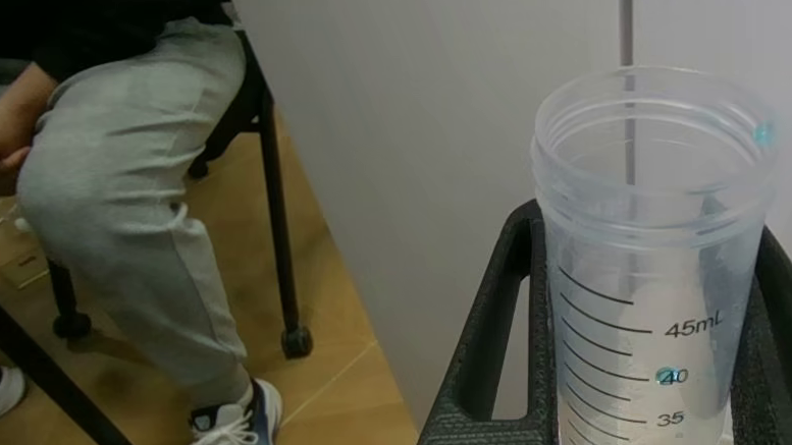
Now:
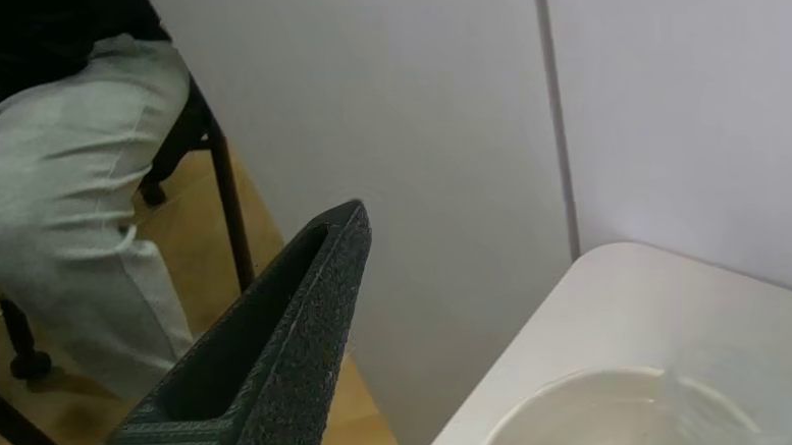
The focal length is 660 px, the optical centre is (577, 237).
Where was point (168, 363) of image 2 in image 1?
[208, 339]
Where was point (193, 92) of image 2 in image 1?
[250, 75]
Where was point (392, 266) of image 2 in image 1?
[436, 270]
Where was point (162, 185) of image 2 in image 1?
[209, 164]
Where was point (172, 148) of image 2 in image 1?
[225, 129]
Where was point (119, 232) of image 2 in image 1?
[171, 209]
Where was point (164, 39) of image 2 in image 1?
[227, 24]
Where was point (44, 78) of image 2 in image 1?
[114, 56]
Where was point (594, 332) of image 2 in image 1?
hidden
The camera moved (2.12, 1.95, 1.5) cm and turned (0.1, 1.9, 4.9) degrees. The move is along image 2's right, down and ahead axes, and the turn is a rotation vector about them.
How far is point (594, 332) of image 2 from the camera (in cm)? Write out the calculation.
Match in image 1: hidden, so can't triangulate
Depth ≈ 34.5 cm
